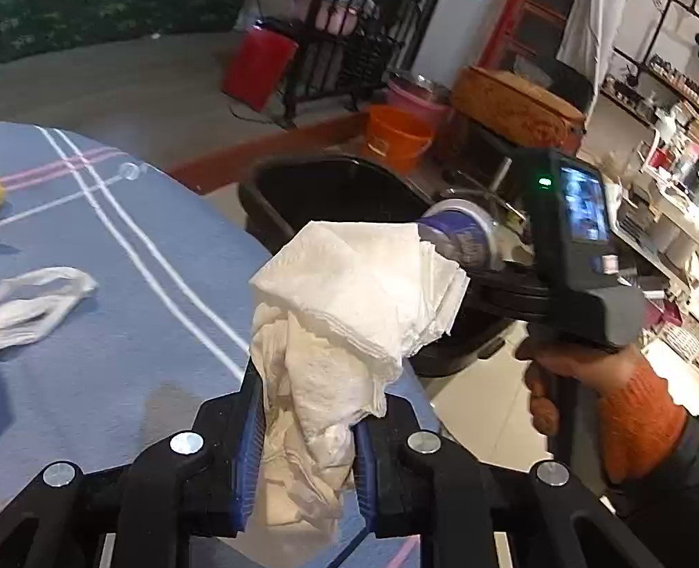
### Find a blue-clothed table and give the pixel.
[84, 366]

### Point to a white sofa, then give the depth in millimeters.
I'd need a view that shows the white sofa, and this one doesn't.

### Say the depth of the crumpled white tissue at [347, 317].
I'd say 89 mm.

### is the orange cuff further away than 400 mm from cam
no

